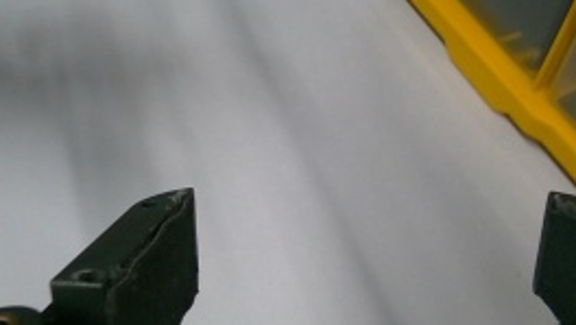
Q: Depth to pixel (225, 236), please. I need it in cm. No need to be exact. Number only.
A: 24
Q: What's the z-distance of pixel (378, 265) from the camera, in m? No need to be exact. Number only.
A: 0.23
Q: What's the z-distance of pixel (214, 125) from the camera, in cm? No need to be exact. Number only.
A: 28
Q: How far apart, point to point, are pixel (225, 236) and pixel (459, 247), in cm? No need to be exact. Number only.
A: 12
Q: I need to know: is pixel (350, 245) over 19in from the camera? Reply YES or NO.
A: NO
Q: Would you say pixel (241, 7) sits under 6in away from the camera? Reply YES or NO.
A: NO
